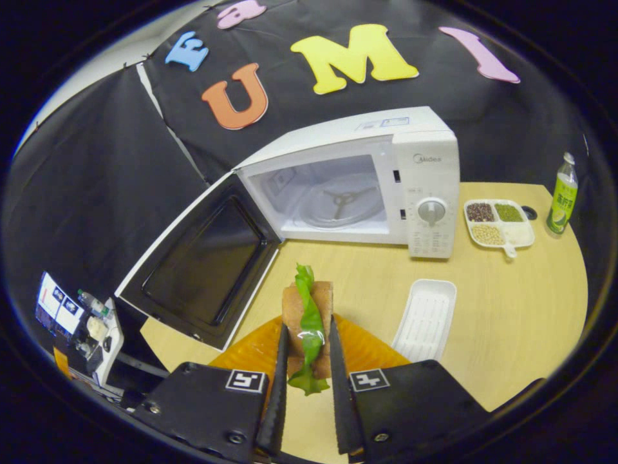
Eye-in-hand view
What distance separates the surface at 249,125 from the camera? 66.1 cm
What's the distance to the surface at 318,151 from the camera position? 29.8 cm
Camera-to-surface at 291,267 range? 45.5 cm
what depth is the surface at 430,126 at 22.1 cm
I'd like the distance from the camera to the surface at 300,295. 13.5 cm
Along the viewing direction, how far away is the surface at 150,355? 67.3 cm
